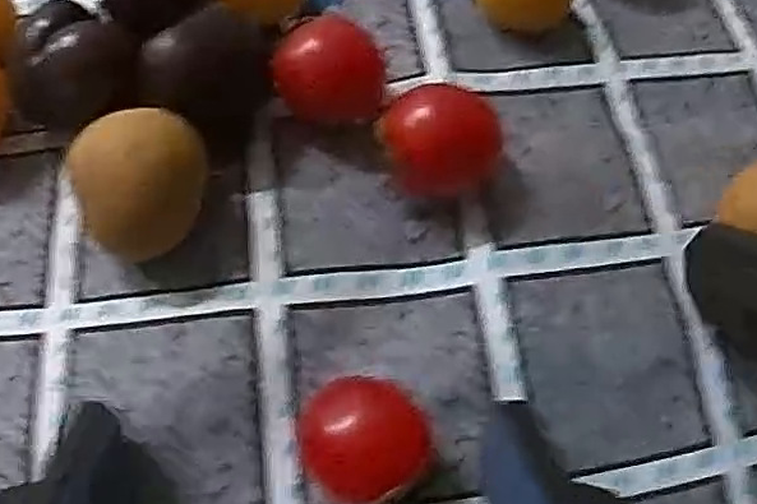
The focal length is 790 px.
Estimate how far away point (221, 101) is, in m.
0.146
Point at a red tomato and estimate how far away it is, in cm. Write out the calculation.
Pixel: (365, 442)
Opposite edges: (325, 384), (401, 497)
Span in the image = √((401 - 325)² + (497 - 384)²) = 136 px
Real span ≈ 2.0 cm
Depth = focal length · real span / span in the image = 790 · 2.0 / 136 = 11.6 cm
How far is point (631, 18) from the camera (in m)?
0.168
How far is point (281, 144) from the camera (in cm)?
15.5
